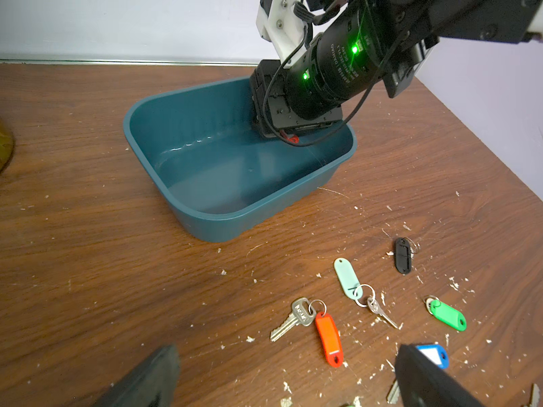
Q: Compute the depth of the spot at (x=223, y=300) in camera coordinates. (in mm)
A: 222 millimetres, roughly.
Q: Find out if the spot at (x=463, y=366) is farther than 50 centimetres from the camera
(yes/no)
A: no
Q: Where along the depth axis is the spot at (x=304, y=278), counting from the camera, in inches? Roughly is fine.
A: About 10 inches.
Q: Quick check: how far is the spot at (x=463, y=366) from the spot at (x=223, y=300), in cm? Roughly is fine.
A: Close to 28 centimetres.
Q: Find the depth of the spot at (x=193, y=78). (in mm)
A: The spot at (x=193, y=78) sits about 411 millimetres away.
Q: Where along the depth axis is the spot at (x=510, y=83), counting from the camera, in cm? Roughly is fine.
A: It's roughly 50 centimetres from the lens.
